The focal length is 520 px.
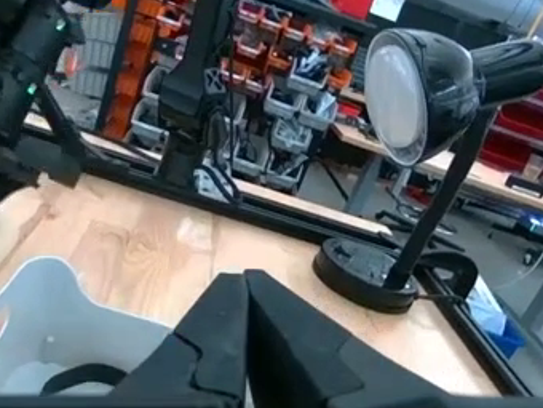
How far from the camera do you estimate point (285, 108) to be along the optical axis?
2202 mm

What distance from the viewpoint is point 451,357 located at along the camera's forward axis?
0.583 metres

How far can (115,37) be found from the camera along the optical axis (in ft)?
8.163

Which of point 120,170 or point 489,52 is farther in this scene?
point 120,170

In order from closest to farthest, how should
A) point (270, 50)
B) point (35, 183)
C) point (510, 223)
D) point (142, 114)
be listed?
point (35, 183) → point (270, 50) → point (142, 114) → point (510, 223)

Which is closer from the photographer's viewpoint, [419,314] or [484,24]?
[419,314]

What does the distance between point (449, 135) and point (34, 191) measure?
17.23 inches

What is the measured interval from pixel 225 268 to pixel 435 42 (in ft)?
0.995

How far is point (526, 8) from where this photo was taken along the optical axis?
15.676 ft

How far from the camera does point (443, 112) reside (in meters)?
0.481

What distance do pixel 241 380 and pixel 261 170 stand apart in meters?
2.230

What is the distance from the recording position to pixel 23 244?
457 mm

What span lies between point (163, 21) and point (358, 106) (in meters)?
0.991

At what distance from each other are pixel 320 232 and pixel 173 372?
0.682 m

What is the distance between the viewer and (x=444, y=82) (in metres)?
0.487

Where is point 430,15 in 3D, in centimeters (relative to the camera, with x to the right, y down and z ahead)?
(127.5, -154.4, 446.7)

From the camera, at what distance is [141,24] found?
7.850 ft

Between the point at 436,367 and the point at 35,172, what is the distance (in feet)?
1.413

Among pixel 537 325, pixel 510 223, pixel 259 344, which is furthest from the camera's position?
pixel 510 223

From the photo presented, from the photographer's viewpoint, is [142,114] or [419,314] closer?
[419,314]

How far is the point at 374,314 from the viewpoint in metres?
0.609

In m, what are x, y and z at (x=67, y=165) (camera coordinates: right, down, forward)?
(-0.160, -0.030, 0.387)

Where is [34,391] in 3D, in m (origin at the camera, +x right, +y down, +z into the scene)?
(-0.150, 0.119, 0.309)
